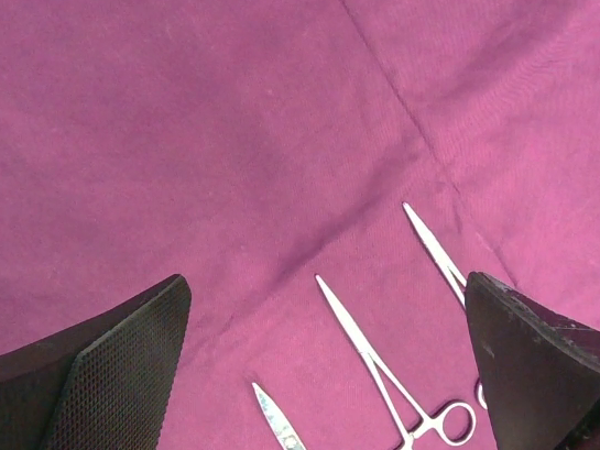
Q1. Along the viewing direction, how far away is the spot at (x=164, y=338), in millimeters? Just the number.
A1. 127

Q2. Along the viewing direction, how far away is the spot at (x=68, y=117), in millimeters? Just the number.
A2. 230

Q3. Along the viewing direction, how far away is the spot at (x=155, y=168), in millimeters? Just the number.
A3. 242

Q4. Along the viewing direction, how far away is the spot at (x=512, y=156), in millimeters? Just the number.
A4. 298

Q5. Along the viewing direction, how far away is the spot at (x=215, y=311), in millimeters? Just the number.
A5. 258

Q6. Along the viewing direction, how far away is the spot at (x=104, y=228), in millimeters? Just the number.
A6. 239

